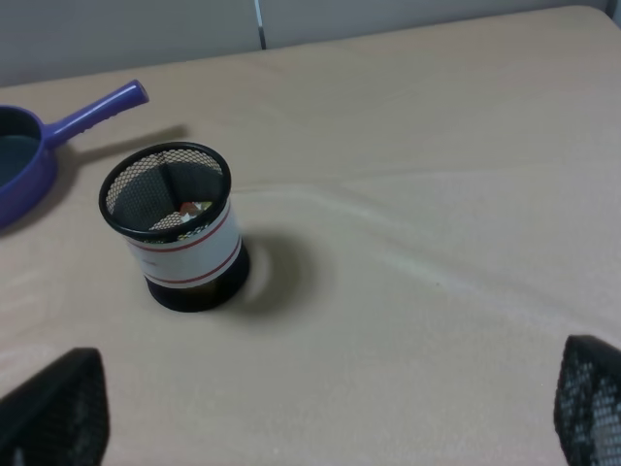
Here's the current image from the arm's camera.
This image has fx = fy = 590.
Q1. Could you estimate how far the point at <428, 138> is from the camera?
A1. Approx. 557 millimetres.

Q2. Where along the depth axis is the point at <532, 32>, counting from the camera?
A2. Approx. 652 millimetres.

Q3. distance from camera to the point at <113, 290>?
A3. Approx. 471 millimetres.

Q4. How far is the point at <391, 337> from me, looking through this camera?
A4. Approx. 424 millimetres.

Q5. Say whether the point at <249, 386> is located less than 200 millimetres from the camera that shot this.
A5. Nope.

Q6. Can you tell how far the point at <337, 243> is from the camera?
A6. Approx. 484 millimetres.

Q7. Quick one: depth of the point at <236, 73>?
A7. Approx. 648 millimetres.

